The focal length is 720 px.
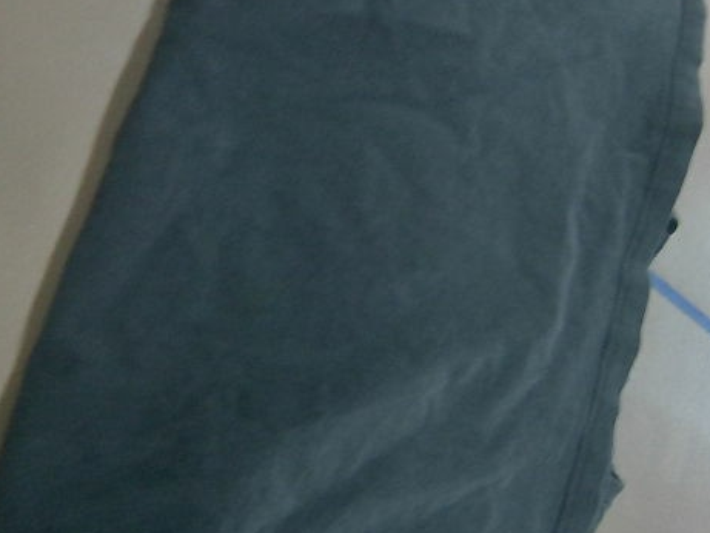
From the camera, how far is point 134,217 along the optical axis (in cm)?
26.6

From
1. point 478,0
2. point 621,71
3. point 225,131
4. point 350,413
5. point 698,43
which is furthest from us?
point 698,43

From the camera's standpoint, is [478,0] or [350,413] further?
[478,0]

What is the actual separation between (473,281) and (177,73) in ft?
0.623

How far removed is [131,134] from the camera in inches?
10.40

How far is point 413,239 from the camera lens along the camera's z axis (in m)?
0.356

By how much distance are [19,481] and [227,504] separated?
8.0 cm

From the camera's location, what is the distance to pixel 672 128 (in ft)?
1.653

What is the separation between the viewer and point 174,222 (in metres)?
0.276

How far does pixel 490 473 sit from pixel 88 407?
0.230 m

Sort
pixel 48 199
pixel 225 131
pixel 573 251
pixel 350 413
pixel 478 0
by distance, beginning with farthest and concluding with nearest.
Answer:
pixel 573 251
pixel 478 0
pixel 350 413
pixel 225 131
pixel 48 199

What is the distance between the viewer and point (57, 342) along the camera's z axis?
249mm

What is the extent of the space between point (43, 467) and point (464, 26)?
0.285 m

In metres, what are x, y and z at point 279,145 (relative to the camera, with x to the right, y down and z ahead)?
(-0.032, -0.051, 0.304)

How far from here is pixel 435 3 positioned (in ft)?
1.184

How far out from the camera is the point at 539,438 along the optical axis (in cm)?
42.0

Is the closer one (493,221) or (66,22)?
(66,22)

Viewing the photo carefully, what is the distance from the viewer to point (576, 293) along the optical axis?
442 mm

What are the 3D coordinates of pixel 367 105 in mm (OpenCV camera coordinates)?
(6, -74, 334)

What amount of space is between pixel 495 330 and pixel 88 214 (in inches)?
9.01

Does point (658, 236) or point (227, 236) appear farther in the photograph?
point (658, 236)

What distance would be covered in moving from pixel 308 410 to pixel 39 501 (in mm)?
114

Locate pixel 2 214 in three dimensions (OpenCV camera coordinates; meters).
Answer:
(-0.118, -0.017, 0.239)
